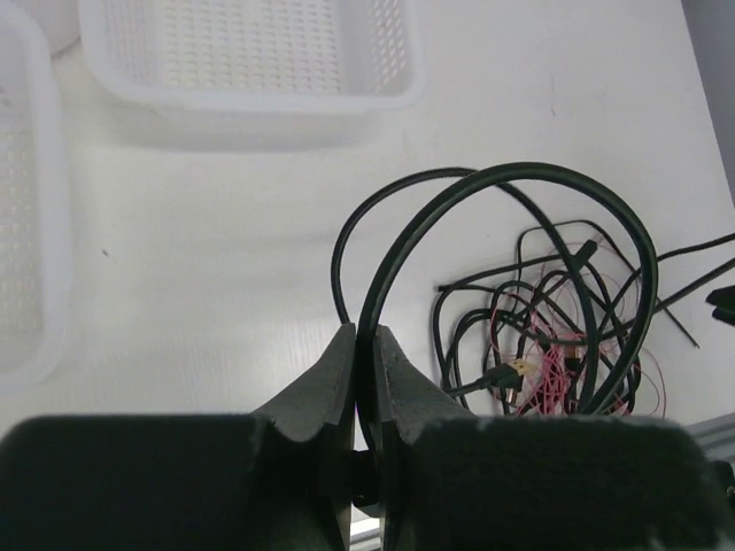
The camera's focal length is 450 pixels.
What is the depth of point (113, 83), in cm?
31.2
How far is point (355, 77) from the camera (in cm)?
47.0
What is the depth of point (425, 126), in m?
0.502
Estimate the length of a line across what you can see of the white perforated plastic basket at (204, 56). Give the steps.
True size ~ 25.9 cm
Opposite edges: (86, 57), (420, 57)
Size in the image = 420 - 86 = 334 px
